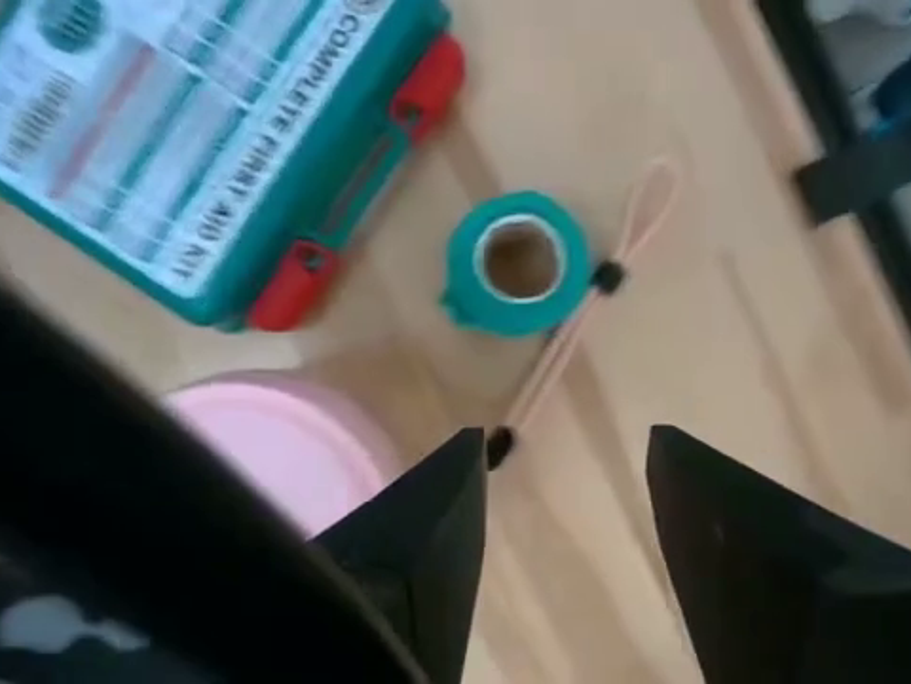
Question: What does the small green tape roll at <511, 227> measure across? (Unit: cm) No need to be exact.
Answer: Around 5cm, I'd say.

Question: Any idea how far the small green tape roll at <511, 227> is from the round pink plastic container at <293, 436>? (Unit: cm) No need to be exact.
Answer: Close to 10cm.

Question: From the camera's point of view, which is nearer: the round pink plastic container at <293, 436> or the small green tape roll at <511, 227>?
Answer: That's the round pink plastic container.

